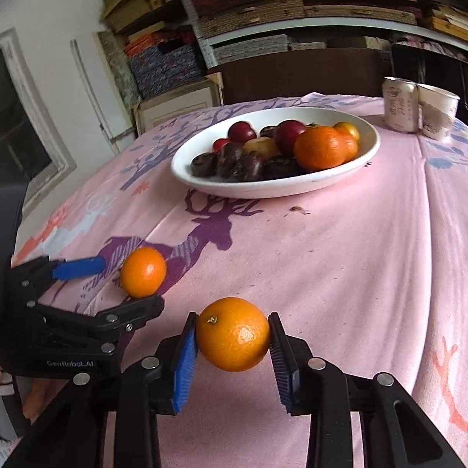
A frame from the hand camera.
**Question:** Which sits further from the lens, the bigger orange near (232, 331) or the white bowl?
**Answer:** The farther one is the white bowl.

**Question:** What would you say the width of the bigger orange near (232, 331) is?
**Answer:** About 3.3 cm.

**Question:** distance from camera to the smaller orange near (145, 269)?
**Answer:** Maybe 16.3 cm.

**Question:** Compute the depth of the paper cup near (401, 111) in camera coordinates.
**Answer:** Close to 23.8 cm.

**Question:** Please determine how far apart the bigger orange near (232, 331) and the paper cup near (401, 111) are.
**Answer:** I'd say 39.4 cm.

